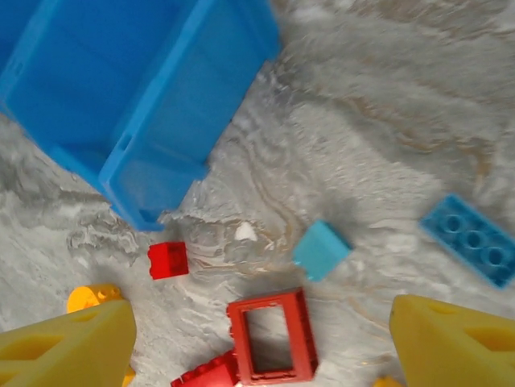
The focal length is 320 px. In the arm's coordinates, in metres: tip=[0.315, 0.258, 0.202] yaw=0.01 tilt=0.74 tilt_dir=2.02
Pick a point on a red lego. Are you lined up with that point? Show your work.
Red lego: pixel (304, 358)
Where the gripper would land if it went straight down: (341, 278)
Offset right in the image ≈ -0.027 m
Offset up in the image ≈ -0.056 m
Image right, in the arm's axes = (cos(yaw), sin(yaw)) = (cos(0.01), sin(0.01)) = (1.000, 0.010)
Image up, in the arm's axes = (-sin(yaw), cos(yaw)) = (-0.010, 1.000)
Move = offset right × image right + offset up × image up = -0.027 × (1.000, 0.010) + (-0.056) × (-0.010, 1.000) = (-0.026, -0.056) m
Goal = tip + move = (0.315, 0.258) + (-0.026, -0.056) = (0.289, 0.202) m
Length of the move = √((-0.026)² + (-0.056)²) = 0.062 m
Lined up (within 0.02 m)? 0.062 ≥ 0.02, so no
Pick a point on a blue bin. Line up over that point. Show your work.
Blue bin: pixel (127, 89)
Where the gripper would land if it went straight down: (341, 278)
Offset right in the image ≈ -0.218 m
Offset up in the image ≈ 0.208 m
Image right, in the arm's axes = (cos(yaw), sin(yaw)) = (cos(0.01), sin(0.01)) = (1.000, 0.010)
Image up, in the arm's axes = (-sin(yaw), cos(yaw)) = (-0.010, 1.000)
Move = offset right × image right + offset up × image up = -0.218 × (1.000, 0.010) + 0.208 × (-0.010, 1.000) = (-0.220, 0.206) m
Goal = tip + move = (0.315, 0.258) + (-0.220, 0.206) = (0.095, 0.464) m
Length of the move = √((-0.220)² + 0.206²) = 0.301 m
Lined up before moving (within 0.02 m)? 0.301 ≥ 0.02, so no
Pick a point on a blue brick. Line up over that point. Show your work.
Blue brick: pixel (471, 237)
Where the gripper would land if it went straight down: (341, 278)
Offset right in the image ≈ 0.092 m
Offset up in the image ≈ 0.028 m
Image right, in the arm's axes = (cos(yaw), sin(yaw)) = (cos(0.01), sin(0.01)) = (1.000, 0.010)
Image up, in the arm's axes = (-sin(yaw), cos(yaw)) = (-0.010, 1.000)
Move = offset right × image right + offset up × image up = 0.092 × (1.000, 0.010) + 0.028 × (-0.010, 1.000) = (0.092, 0.029) m
Goal = tip + move = (0.315, 0.258) + (0.092, 0.029) = (0.407, 0.287) m
Length of the move = √(0.092² + 0.029²) = 0.096 m
Lined up before moving (within 0.02 m)? 0.096 ≥ 0.02, so no
